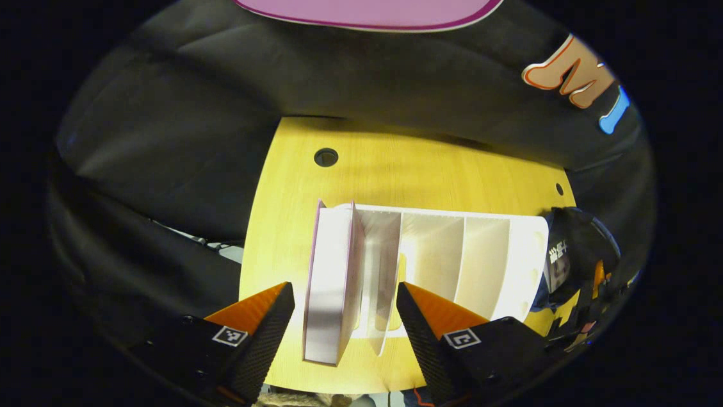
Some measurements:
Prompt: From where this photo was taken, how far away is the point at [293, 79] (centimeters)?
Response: around 27.1 cm

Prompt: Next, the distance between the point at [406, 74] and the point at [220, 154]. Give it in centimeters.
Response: around 43.2 cm

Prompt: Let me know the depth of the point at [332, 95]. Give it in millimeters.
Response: around 325 mm

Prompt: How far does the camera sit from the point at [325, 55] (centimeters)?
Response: around 21.8 cm

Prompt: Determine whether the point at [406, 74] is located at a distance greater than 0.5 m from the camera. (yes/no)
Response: no

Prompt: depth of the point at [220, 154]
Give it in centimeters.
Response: around 38.2 cm

